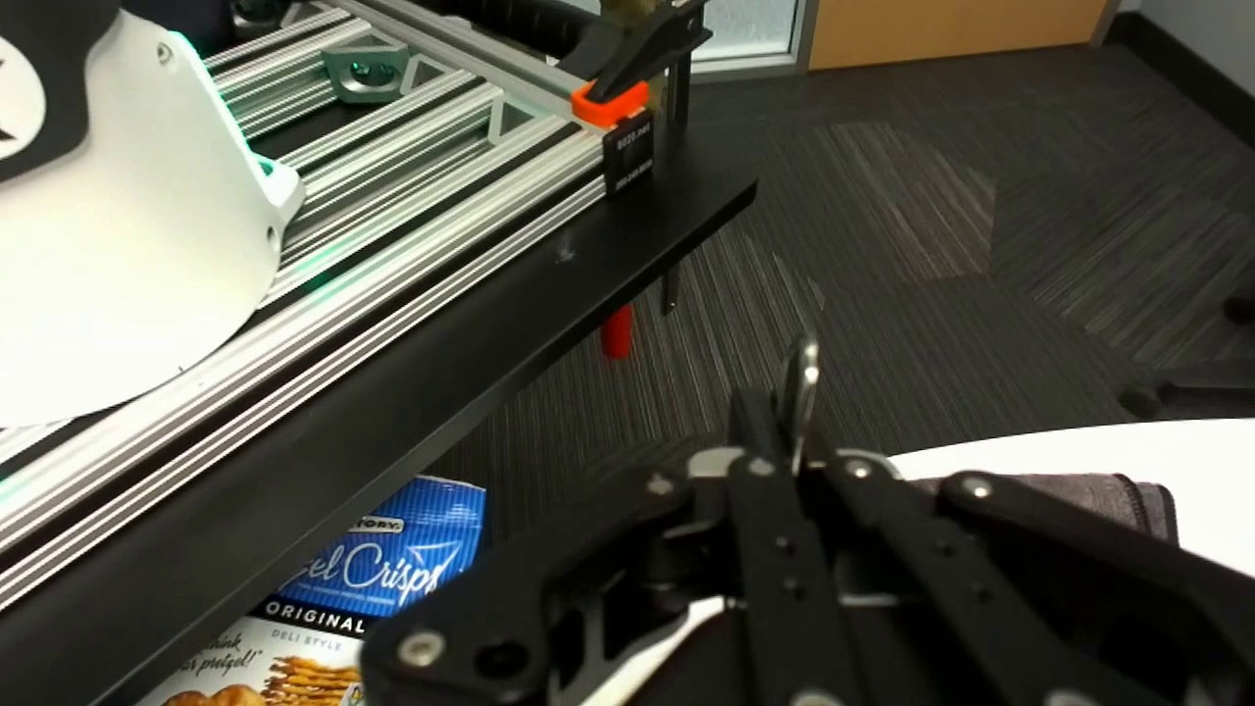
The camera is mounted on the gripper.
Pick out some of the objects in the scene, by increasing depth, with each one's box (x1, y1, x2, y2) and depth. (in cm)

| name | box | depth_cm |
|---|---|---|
| blue pretzel crisps bag | [140, 477, 485, 706] | 32.5 |
| orange plastic clamp | [571, 81, 649, 128] | 38.2 |
| black office chair | [1119, 295, 1255, 420] | 127.3 |

